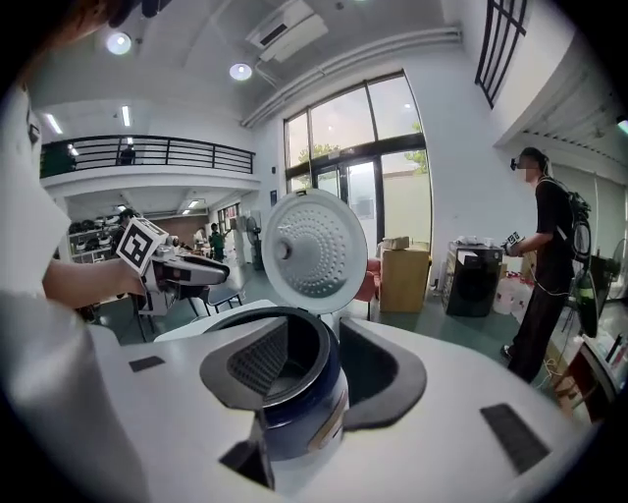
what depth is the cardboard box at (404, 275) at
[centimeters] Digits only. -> 153.4
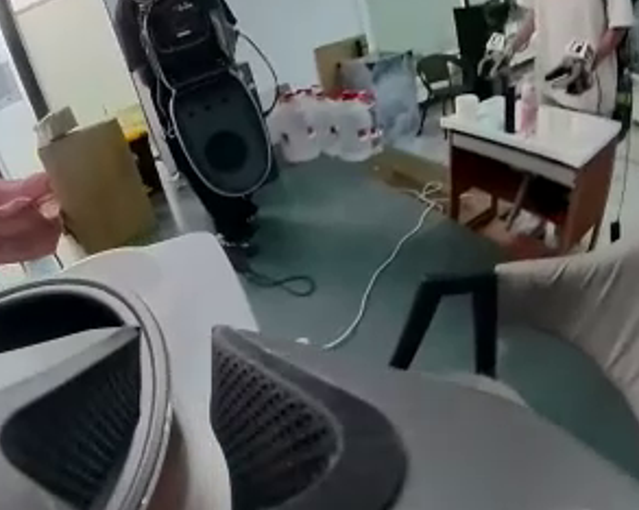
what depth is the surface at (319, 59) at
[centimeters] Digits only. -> 283.5
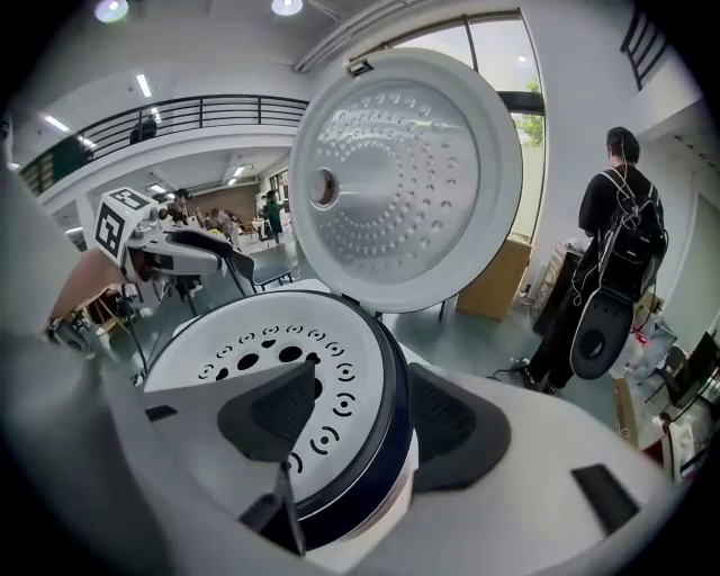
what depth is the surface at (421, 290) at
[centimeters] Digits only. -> 14.0
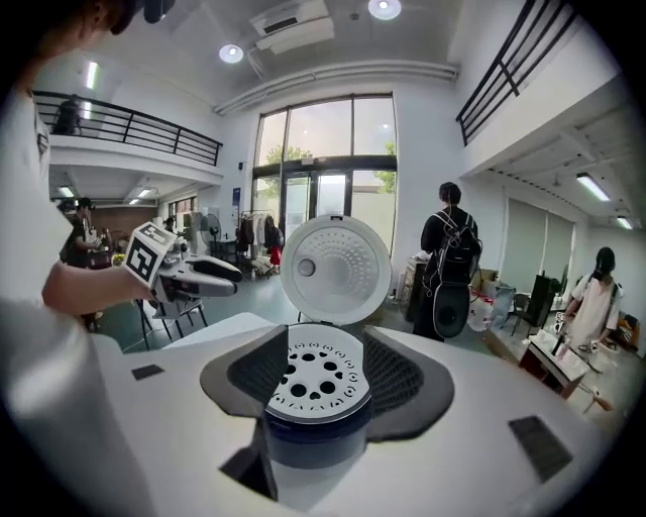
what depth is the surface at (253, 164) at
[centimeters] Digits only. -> 358.7
